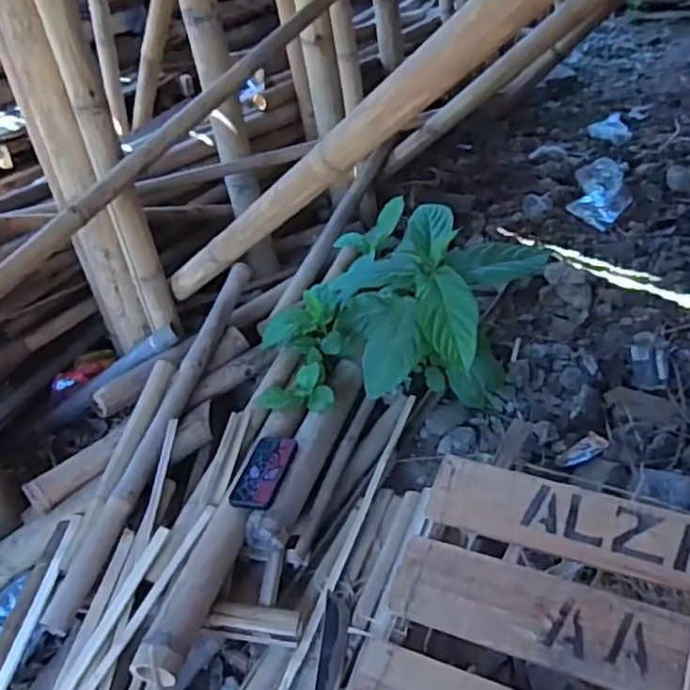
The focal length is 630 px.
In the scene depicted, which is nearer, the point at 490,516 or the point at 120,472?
the point at 490,516

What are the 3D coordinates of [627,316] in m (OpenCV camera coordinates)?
(0.715, -0.073, 1.600)

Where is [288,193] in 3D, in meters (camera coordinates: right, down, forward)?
(-0.099, -0.265, 1.103)

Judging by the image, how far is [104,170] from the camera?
4.245 feet

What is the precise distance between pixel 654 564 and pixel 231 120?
1407 mm

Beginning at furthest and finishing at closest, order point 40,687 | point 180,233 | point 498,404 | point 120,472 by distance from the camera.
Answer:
point 180,233
point 498,404
point 120,472
point 40,687

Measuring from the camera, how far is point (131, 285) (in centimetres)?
143.7

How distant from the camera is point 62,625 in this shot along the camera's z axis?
1.059 metres

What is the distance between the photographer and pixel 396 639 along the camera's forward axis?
642mm

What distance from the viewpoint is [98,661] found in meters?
0.964

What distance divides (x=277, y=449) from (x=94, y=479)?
361 mm

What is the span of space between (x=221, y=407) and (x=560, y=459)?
28.85 inches

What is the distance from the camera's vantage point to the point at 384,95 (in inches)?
35.20

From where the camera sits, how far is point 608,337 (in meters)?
1.552

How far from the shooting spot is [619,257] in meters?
1.778

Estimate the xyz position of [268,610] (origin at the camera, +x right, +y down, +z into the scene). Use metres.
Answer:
(-0.123, 0.427, 1.017)

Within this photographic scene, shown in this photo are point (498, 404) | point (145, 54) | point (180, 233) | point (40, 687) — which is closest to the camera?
point (40, 687)

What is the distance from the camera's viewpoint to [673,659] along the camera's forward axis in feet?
1.910

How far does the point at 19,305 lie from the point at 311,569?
92.2cm

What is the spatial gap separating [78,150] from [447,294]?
2.652 ft

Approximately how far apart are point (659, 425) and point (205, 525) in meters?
0.947

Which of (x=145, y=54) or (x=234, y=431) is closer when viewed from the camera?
(x=234, y=431)

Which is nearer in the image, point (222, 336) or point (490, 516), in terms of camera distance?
point (490, 516)
